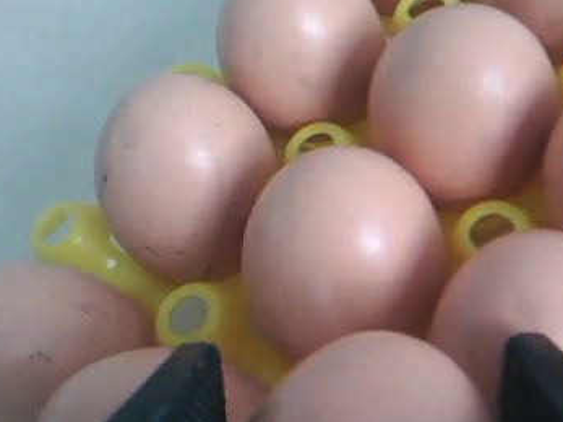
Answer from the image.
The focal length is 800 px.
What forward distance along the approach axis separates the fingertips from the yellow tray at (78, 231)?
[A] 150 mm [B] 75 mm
B
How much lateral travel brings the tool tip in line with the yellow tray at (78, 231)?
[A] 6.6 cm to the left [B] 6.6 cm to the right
A
